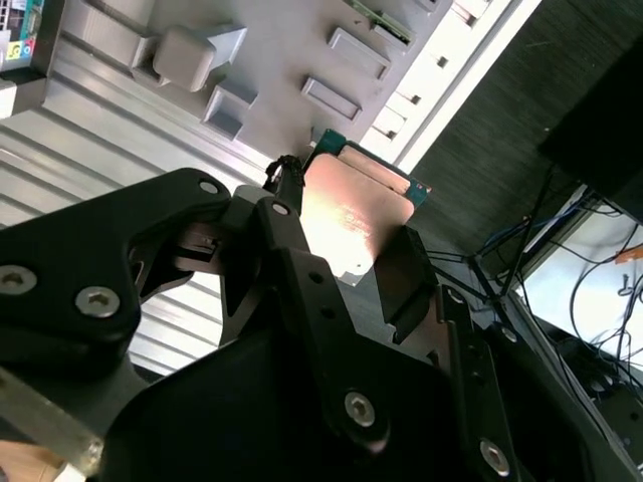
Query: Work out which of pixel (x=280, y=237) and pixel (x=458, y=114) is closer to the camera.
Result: pixel (x=280, y=237)
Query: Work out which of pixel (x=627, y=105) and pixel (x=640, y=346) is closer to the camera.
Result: pixel (x=627, y=105)
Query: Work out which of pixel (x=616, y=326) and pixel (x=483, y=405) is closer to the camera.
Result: pixel (x=483, y=405)
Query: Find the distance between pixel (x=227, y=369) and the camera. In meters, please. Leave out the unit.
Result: 0.068
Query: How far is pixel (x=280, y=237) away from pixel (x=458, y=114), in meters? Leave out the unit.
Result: 1.242
